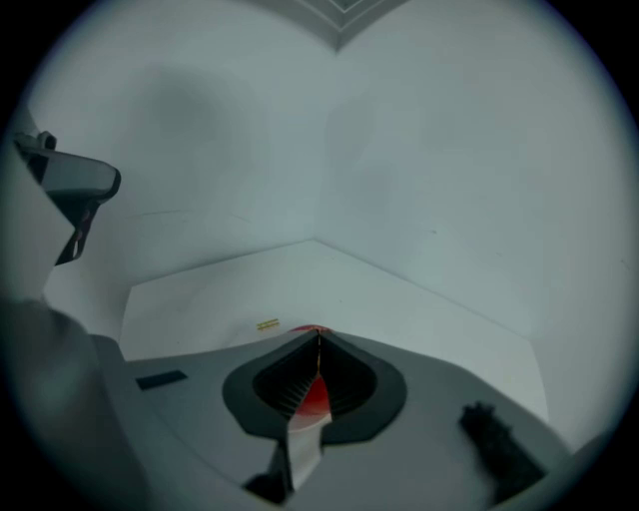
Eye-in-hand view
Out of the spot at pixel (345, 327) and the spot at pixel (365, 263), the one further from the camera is the spot at pixel (365, 263).
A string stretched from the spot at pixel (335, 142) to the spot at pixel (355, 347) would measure 58 cm.
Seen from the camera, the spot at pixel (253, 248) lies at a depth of 45 cm.
